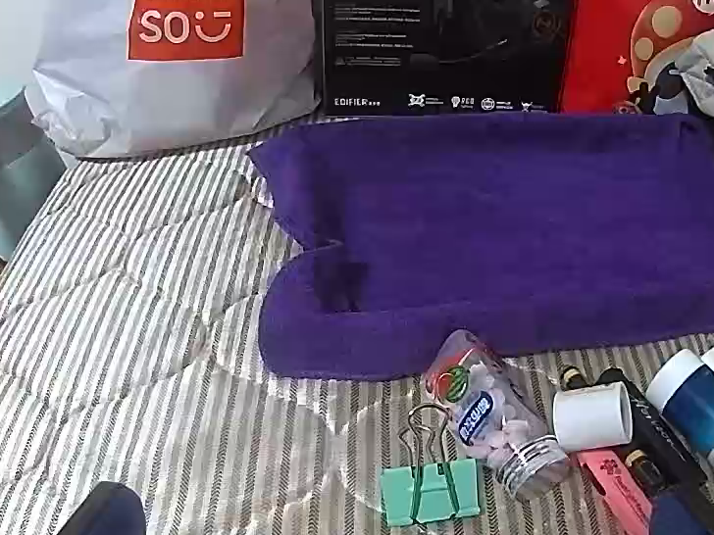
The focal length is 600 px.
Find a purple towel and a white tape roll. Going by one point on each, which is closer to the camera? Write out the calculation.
Purple towel: pixel (525, 230), depth ≈ 39.6 cm
White tape roll: pixel (585, 415), depth ≈ 25.5 cm
Depths: 25.5 < 39.6
Closer to the camera: white tape roll
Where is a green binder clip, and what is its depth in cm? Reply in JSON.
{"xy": [433, 491], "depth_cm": 25.2}
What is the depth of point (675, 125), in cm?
45.5
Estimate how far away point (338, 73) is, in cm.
48.2
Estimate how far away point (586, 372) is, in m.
0.32
